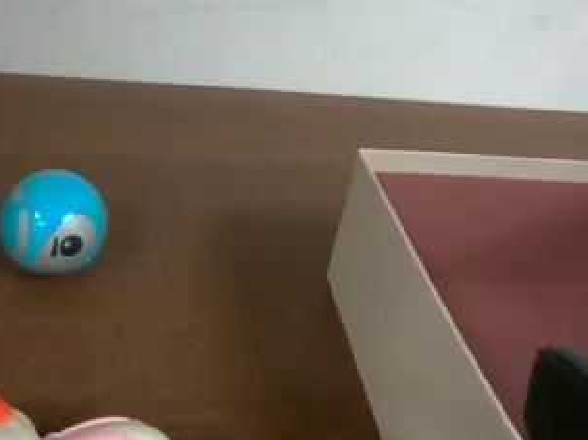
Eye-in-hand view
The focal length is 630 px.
Question: To pick up the blue ball, how wide is it across?
Answer: In reality, the blue ball is 2.2 inches wide.

